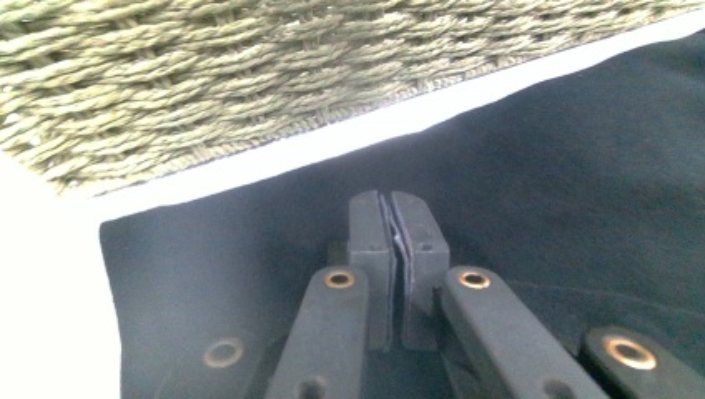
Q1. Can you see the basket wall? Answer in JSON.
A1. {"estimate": true}

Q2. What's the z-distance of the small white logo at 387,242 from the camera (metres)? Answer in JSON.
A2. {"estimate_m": null}

